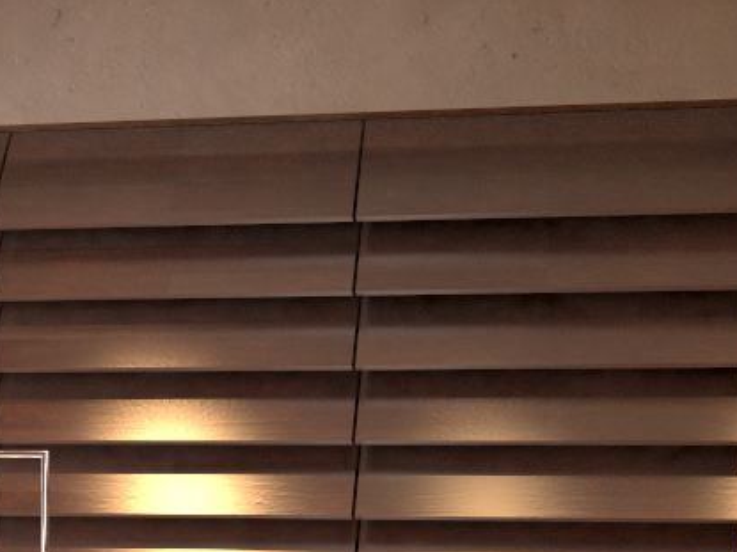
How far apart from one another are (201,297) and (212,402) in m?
0.27

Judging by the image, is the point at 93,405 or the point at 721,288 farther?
the point at 93,405

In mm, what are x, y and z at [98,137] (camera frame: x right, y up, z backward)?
(-733, 373, -4309)

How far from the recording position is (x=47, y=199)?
420 cm

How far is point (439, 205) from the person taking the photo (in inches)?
158

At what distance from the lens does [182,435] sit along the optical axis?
404 cm

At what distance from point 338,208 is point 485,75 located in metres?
0.51

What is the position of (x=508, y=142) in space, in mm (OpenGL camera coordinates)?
(359, 338, -4103)

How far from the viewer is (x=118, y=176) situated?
422cm

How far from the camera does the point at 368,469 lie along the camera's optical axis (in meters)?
4.01

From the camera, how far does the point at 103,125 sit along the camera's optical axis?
4289 mm

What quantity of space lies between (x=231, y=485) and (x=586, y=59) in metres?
1.41

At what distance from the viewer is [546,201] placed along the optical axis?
3.98 m

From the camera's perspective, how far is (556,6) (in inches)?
161

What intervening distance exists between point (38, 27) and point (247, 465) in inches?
51.8

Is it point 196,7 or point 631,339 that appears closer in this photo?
point 631,339

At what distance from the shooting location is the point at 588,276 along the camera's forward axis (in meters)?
3.94

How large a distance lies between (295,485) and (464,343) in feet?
1.85

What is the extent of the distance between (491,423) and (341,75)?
0.99 m

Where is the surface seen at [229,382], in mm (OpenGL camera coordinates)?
(-364, -280, -4116)
